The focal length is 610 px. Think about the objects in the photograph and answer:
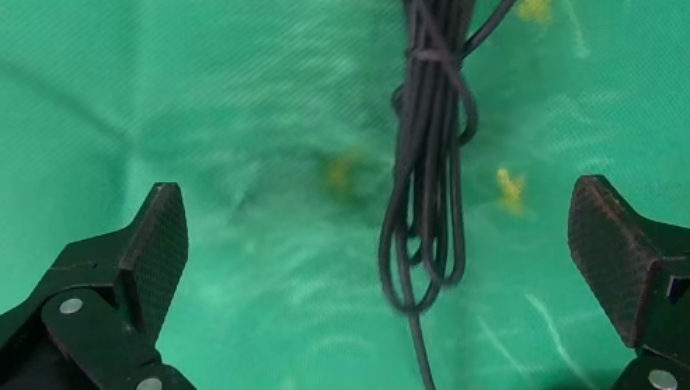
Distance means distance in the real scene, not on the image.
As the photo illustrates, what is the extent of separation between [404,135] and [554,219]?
65 mm

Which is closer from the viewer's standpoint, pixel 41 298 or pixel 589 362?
pixel 41 298

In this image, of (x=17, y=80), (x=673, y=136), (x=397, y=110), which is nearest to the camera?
(x=17, y=80)

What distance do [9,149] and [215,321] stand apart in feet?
0.241

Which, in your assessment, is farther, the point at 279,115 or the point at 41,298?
the point at 279,115

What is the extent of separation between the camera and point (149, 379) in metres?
0.084

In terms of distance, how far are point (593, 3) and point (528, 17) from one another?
0.072 feet

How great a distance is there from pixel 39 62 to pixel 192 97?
39mm

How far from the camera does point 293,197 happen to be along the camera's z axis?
0.177 metres

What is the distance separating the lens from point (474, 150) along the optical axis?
18.6 cm

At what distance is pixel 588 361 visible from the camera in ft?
0.704

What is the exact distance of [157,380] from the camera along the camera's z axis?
8.3 cm

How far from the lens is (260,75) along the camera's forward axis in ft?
0.543

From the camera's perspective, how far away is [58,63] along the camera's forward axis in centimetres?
15.3

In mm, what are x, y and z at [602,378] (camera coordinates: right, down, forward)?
(90, 64, 218)

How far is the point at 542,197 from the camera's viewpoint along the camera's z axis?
0.195 metres

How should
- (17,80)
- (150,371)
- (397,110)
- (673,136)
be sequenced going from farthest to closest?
(673,136) > (397,110) > (17,80) > (150,371)

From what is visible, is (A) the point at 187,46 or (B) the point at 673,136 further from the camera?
(B) the point at 673,136

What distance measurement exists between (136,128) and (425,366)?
0.114 m

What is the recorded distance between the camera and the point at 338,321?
190mm

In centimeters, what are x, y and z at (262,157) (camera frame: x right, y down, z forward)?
(-2.3, -1.1, 17.2)

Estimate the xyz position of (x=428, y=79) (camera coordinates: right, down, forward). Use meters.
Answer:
(0.022, -0.031, 0.160)

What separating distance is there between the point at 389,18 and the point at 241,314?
3.77 inches
